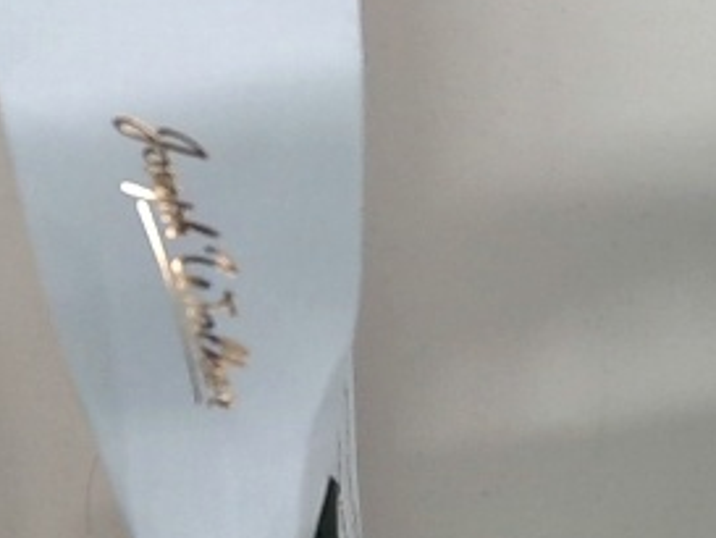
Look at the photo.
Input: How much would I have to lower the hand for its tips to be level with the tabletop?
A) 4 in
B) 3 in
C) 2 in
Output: C)
